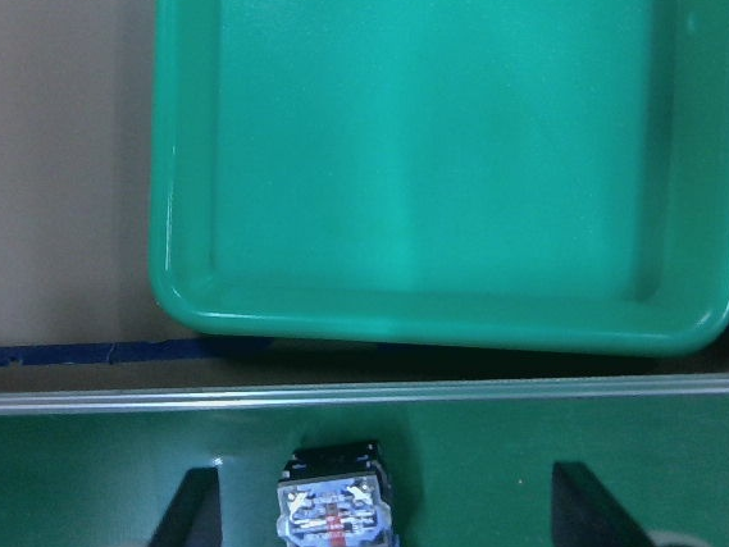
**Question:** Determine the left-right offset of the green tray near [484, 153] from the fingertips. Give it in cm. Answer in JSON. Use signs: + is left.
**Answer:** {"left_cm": -5.5}

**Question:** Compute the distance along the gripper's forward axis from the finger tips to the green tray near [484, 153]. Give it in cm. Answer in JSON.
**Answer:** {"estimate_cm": 12.6}

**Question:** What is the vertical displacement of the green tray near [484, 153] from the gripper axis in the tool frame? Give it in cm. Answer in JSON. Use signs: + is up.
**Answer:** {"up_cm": 9.7}

